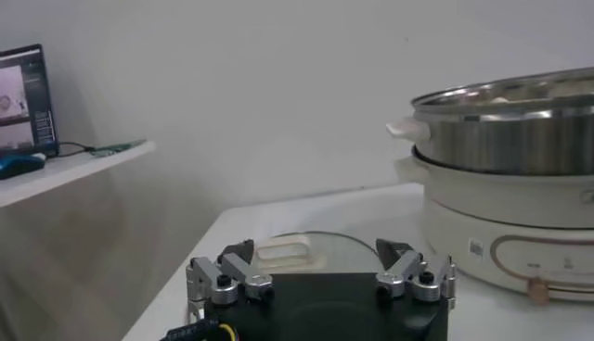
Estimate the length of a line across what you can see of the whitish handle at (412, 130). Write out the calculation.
Real span: about 5.3 cm
Endpoints: (387, 130), (429, 130)
Span in the image = 429 - 387 = 42 px
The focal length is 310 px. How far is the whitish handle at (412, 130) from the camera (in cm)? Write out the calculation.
Depth = focal length * real span / span in the image = 310 * 5.3 / 42 = 39.1 cm
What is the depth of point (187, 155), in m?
0.77
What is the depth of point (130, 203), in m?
0.82
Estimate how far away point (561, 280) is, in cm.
30.7
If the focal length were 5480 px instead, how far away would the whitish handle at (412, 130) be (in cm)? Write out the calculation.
Depth = focal length * real span / span in the image = 5480 * 5.3 / 42 = 691.5 cm
